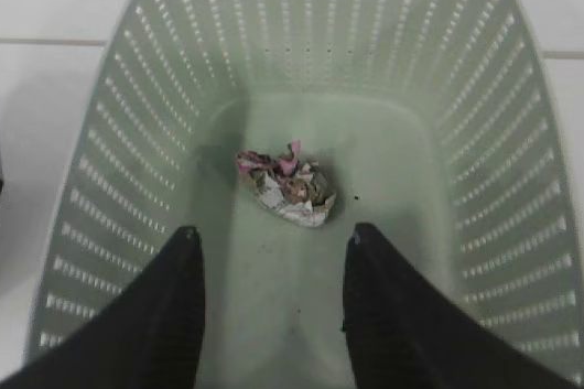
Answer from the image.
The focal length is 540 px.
Is the basket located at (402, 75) positioned to the left or right of the gripper in this frame? right
Looking down the gripper's axis, how far ahead of the tips is the basket, in cm? Number only. 14.9
